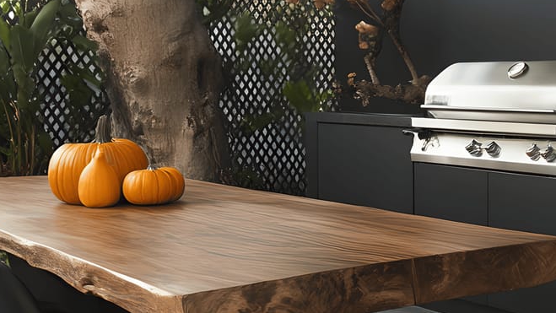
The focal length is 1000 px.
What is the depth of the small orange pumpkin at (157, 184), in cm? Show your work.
Edge pixels: (122, 187), (185, 185)
True span: about 19.0 cm
Span in the image = sqrt((185 - 122)^2 + (187 - 185)^2) = 63 px
Distance = focal length * true span / span in the image = 1000 * 19.0 / 63 = 301.6 cm
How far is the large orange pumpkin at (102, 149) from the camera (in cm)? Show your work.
Edge pixels: (123, 138), (62, 202)
True span: about 27.3 cm
Span in the image = sqrt((123 - 62)^2 + (202 - 138)^2) = 88 px
Distance = focal length * true span / span in the image = 1000 * 27.3 / 88 = 310.2 cm
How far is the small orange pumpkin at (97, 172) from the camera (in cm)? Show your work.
Edge pixels: (99, 144), (99, 208)
True span: about 19.2 cm
Span in the image = 208 - 144 = 64 px
Distance = focal length * true span / span in the image = 1000 * 19.2 / 64 = 300.0 cm
